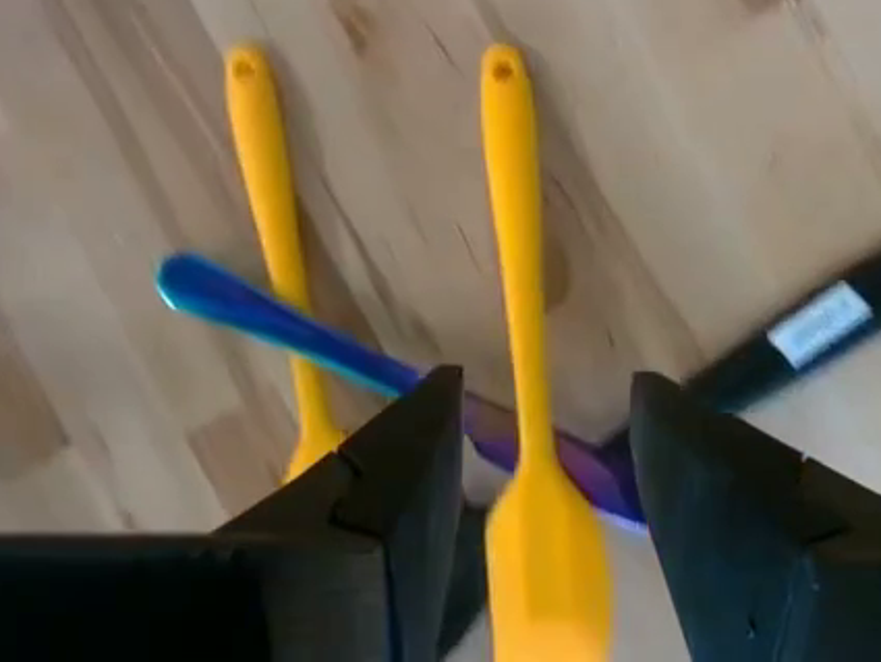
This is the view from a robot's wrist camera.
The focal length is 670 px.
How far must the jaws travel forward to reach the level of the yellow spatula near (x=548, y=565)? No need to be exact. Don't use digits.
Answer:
seventy-three millimetres
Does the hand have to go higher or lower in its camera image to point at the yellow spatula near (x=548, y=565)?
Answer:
down
